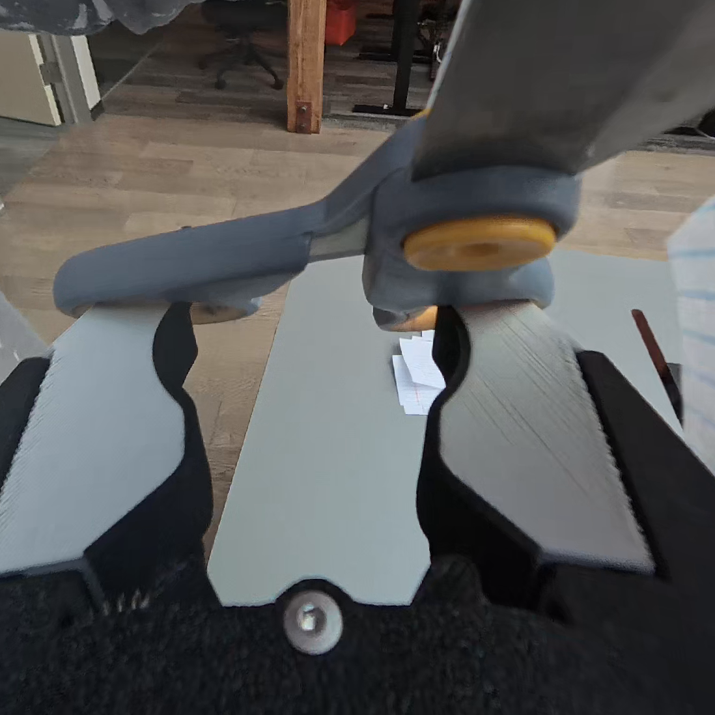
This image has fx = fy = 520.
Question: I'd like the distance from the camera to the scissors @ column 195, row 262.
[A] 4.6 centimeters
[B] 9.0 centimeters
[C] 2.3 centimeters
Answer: B

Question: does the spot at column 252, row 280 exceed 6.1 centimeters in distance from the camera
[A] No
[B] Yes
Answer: B

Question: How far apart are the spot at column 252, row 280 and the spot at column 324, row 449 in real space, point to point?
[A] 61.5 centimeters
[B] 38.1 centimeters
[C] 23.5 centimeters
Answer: A

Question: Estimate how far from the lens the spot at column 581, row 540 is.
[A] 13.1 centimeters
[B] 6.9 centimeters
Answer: B

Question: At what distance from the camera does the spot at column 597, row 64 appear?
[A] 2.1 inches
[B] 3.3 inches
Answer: A

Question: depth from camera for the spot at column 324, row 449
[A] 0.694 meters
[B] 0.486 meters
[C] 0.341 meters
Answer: A

